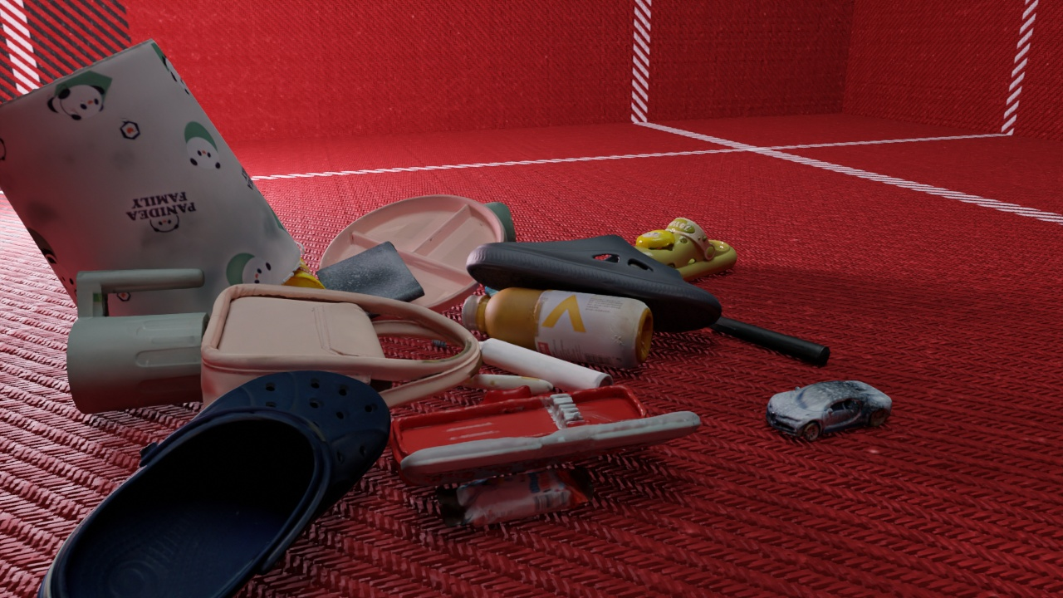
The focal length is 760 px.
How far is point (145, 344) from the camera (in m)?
0.62
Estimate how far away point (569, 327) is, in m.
0.72
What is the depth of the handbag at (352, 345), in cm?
66.3
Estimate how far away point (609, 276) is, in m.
0.75
